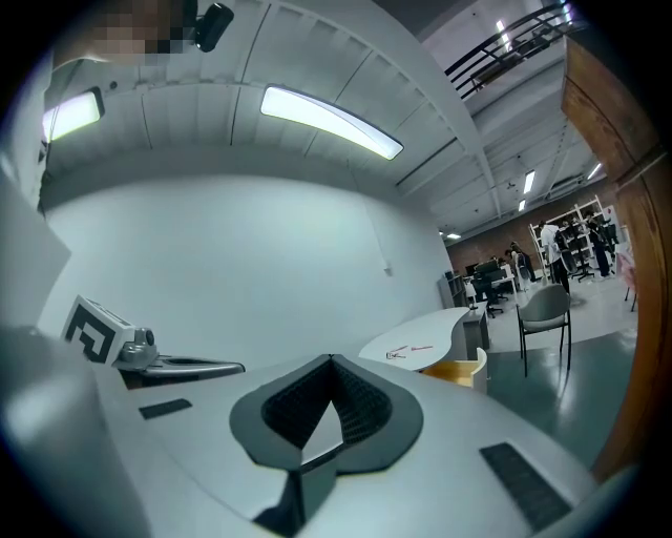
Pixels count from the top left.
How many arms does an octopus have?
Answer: An octopus has eight arms.
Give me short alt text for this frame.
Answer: Fisheye gripper view of an indoor workspace
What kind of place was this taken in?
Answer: It's a large indoor workspace with white walls, ceiling lights and an open area with desks.
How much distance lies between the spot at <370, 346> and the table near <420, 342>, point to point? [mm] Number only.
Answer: 341
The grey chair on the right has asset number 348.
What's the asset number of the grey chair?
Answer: The grey chair's asset number is 348.
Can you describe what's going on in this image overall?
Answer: A wide fisheye view from a gripper looks over a pale surface toward a plain white wall, with the dark gripper jaws at the bottom centre. To the right, the room opens up to chairs, desks and several people in the background. Bright light panels hang from a white ceiling, and a railed upper level shows at the top right.
